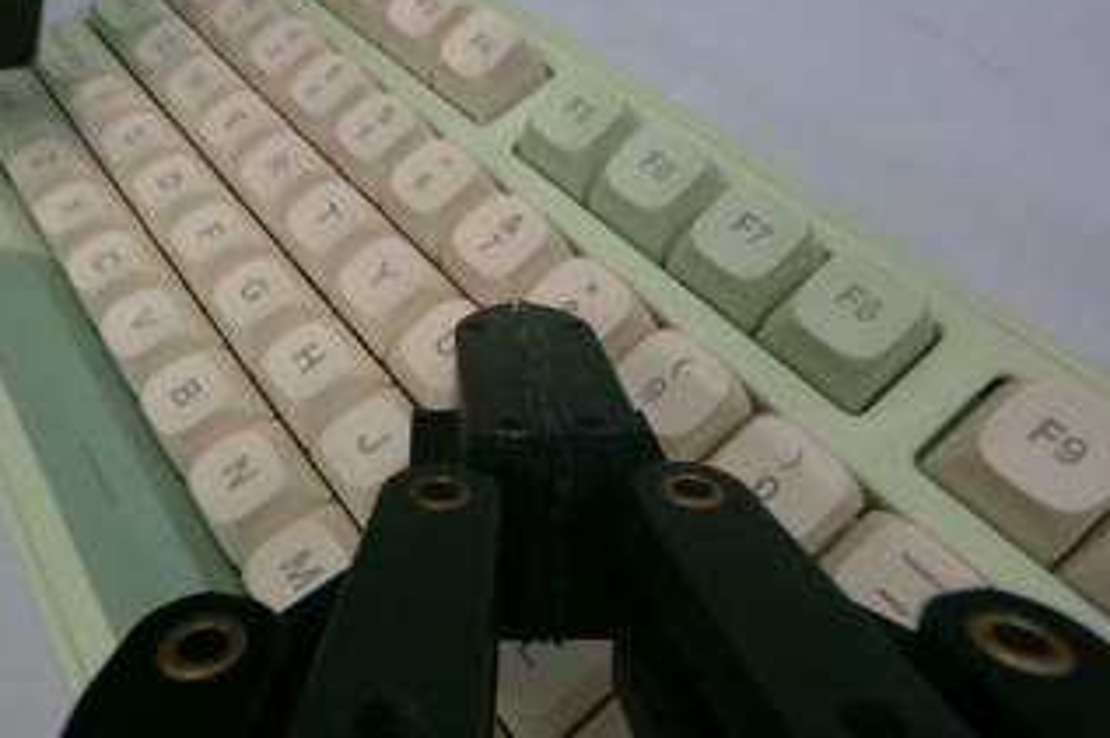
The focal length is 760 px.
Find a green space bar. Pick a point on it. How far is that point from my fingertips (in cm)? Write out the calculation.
Where the fingertips would meet: pixel (510, 362), depth ~ 11.2 cm
Green space bar: pixel (155, 561), depth ~ 11.3 cm
Ahead = object depth - fingertip depth = 11.3 - 11.2 = 0.1 cm
Right of the fingertips ~ -5.2 cm
Down from the fingertips ~ 3.0 cm
Straight-line distance = sqrt(ahead**2 + right**2 + down**2) = sqrt(0.1**2 + (-5.2)**2 + 3.0**2) = 6.0 cm
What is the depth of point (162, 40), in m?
0.18
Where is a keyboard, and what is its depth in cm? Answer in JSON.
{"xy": [306, 159], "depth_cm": 15.1}
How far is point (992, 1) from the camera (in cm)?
18.9
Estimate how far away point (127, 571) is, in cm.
11.3
